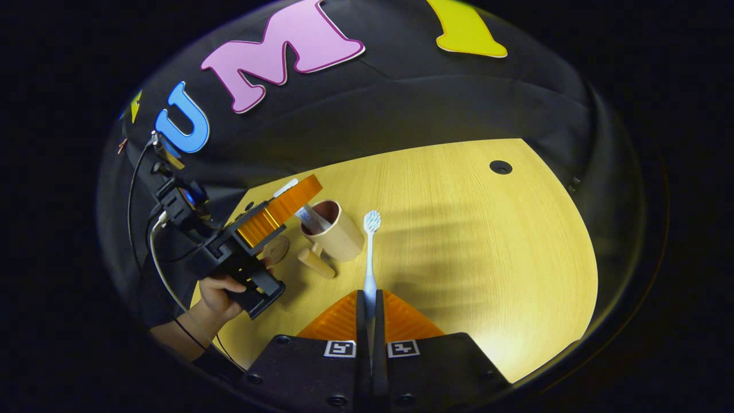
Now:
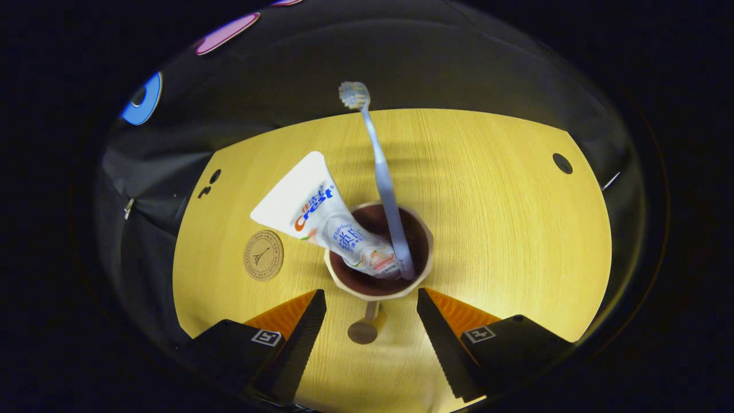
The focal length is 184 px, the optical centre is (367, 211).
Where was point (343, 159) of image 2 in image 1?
[331, 193]
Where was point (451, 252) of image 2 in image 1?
[383, 239]
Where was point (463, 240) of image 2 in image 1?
[392, 231]
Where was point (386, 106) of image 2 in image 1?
[363, 154]
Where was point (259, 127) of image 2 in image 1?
[282, 173]
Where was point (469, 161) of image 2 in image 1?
[407, 183]
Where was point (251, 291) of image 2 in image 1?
hidden
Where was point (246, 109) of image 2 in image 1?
[272, 159]
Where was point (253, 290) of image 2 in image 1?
hidden
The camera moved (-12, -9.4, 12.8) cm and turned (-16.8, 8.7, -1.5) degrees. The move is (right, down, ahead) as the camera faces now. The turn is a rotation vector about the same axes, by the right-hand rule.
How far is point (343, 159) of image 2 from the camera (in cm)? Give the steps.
In image 1: (331, 193)
Lens distortion: too large to triangulate
Estimated depth ≈ 29.2 cm
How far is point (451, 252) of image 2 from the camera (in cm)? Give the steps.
In image 1: (383, 239)
Lens distortion: too large to triangulate
Estimated depth ≈ 19.7 cm
